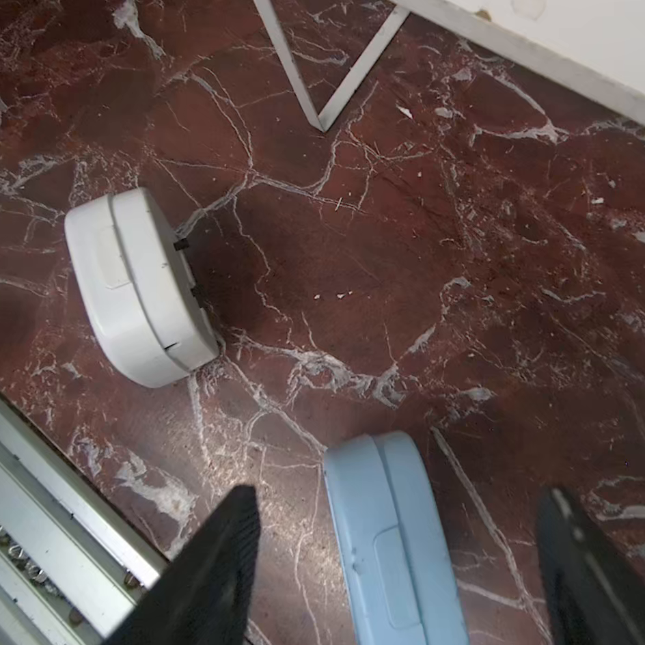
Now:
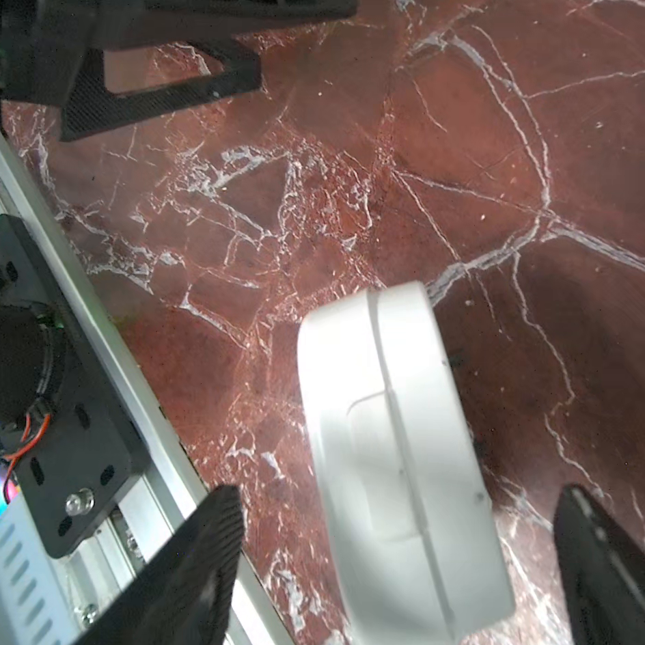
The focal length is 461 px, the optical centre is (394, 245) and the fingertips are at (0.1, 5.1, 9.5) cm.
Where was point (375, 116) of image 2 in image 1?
[141, 126]
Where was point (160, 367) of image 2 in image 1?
out of view
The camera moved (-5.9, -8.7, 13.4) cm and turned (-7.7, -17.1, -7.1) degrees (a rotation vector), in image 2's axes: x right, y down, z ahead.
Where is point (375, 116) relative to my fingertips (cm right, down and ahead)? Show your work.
Same point in image 1: (141, 126)
Lens distortion: small
Without the rotation = (141, 126) rotated by (7.7, 17.1, 7.1) degrees = (310, 52)
Disparity in x = 310 - 375 = -65 px
Pixels from centre = 310 - 394 = -84 px
Depth = (focal length * move right - pixels from centre * move ahead) / disparity = (461 * (-5.9) - (-84) * 13.4) / (-65) = (-2719.9 - (-1125.6)) / (-65) = -1594.3 / (-65) = 24.5 cm
Right of the camera ≈ -1.0 cm
Down from the camera ≈ -6.4 cm
Offset = (right, down, depth) - fingertips = (-1.0, -6.4, 24.5) - (0.1, 5.1, 9.5) = (-1.1, -11.5, 15.0) cm
Between the fingers? no
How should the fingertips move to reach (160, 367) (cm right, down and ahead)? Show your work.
Same point in image 1: out of view, so can't triangulate
Depth ≈ 25.4 cm
Right of the camera ≈ -12.9 cm
Down from the camera ≈ 6.3 cm
Offset = (right, down, depth) - fingertips = (-12.9, 6.3, 25.4) - (0.1, 5.1, 9.5) = (-13.0, 1.2, 15.9) cm
Between the fingers? no
